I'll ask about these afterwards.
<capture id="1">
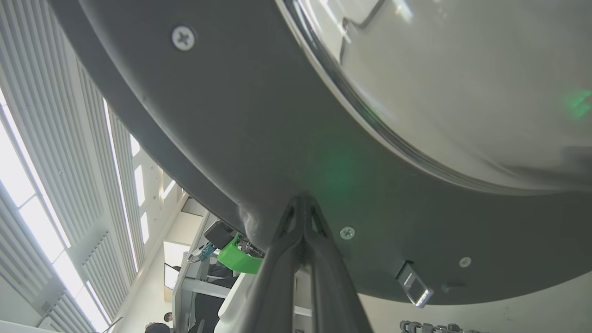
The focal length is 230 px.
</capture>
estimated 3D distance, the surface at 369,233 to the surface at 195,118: 10 cm
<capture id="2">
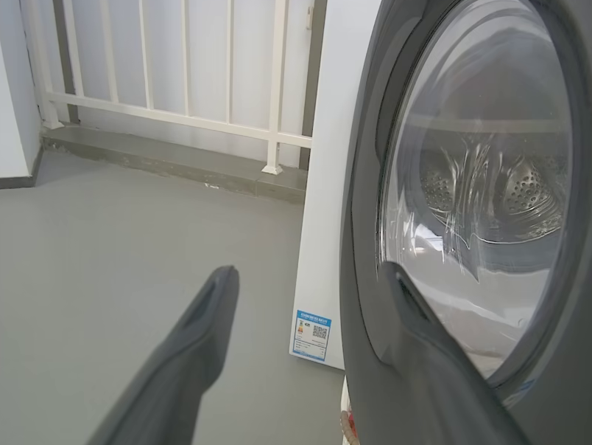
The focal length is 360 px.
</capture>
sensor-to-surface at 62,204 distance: 105 cm
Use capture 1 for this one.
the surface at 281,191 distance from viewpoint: 11 cm
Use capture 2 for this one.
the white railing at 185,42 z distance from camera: 117 cm
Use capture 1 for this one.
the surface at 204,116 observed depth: 9 cm
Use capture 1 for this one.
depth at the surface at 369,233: 12 cm
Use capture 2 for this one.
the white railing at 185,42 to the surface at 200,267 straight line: 76 cm
